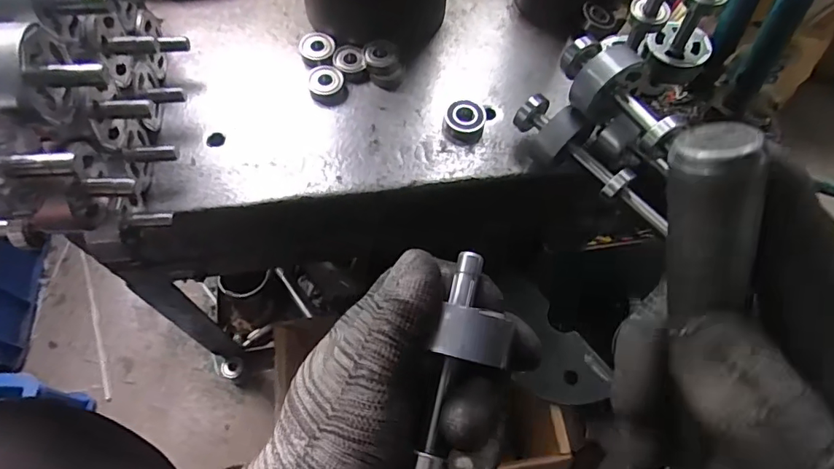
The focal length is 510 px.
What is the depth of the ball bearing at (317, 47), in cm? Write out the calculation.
Endpoints: (298, 48), (335, 48)
True span ≈ 3.3 cm
Apparent span = 335 - 298 = 37 px
Depth = focal length * true span / apparent span = 510 * 3.3 / 37 = 45.5 cm
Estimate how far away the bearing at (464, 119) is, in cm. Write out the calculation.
Endpoints: (464, 99), (464, 144)
True span ≈ 3.7 cm
Apparent span = 144 - 99 = 45 px
Depth = focal length * true span / apparent span = 510 * 3.7 / 45 = 41.9 cm
